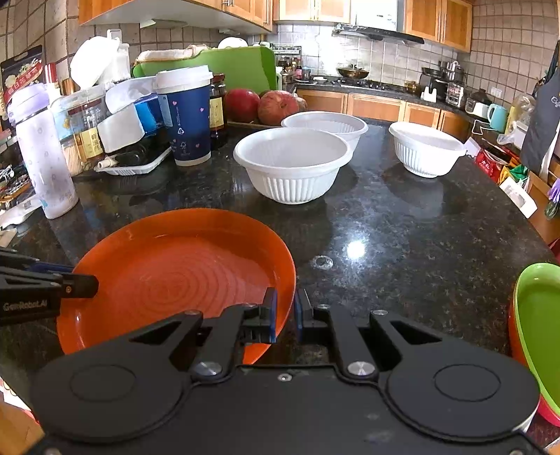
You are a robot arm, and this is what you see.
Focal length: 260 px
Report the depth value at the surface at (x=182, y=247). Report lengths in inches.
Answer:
7.9 in
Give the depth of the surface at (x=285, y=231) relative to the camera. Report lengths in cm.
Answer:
25.5 cm
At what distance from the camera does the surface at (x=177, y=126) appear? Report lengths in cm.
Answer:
33.1 cm
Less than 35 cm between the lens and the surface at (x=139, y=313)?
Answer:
Yep
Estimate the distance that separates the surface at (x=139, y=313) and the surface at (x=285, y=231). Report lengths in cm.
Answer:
15.4 cm
